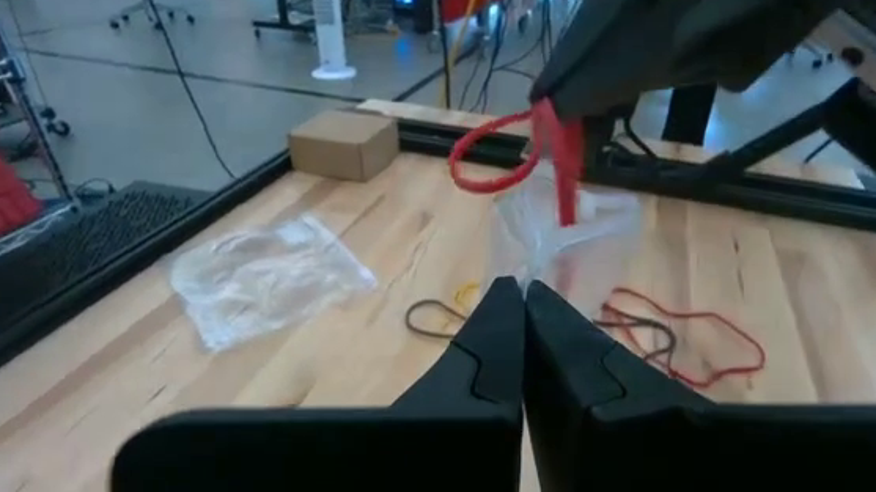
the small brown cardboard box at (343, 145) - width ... 14cm.
